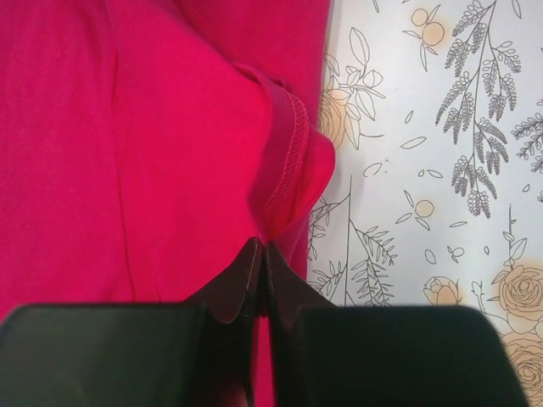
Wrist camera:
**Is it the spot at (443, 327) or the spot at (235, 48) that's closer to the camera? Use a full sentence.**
Comparing how far the spot at (443, 327) and the spot at (235, 48) are from the camera, the nearer is the spot at (443, 327).

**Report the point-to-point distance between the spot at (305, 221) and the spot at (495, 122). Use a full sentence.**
The 3D distance between the spot at (305, 221) and the spot at (495, 122) comes to 11 cm.

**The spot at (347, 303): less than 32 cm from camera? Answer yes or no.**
Yes.

